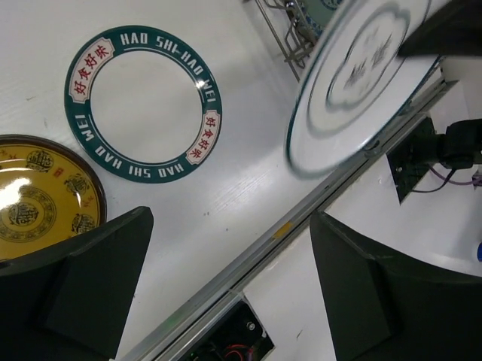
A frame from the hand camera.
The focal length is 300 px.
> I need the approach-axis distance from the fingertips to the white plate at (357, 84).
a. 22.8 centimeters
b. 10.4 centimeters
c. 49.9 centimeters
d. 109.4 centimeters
b. 10.4 centimeters
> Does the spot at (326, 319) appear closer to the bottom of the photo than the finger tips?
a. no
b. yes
b. yes
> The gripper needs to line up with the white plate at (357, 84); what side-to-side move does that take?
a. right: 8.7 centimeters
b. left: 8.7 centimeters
a. right: 8.7 centimeters
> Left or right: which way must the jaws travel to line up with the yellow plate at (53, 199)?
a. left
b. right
a. left
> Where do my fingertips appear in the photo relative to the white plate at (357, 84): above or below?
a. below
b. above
a. below
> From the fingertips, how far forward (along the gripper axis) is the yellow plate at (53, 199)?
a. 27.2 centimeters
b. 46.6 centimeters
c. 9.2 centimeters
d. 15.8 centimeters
c. 9.2 centimeters
